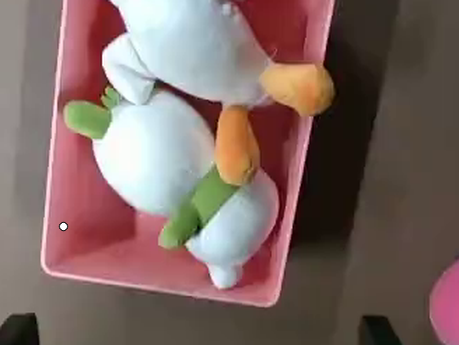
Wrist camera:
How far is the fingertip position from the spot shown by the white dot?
440 mm
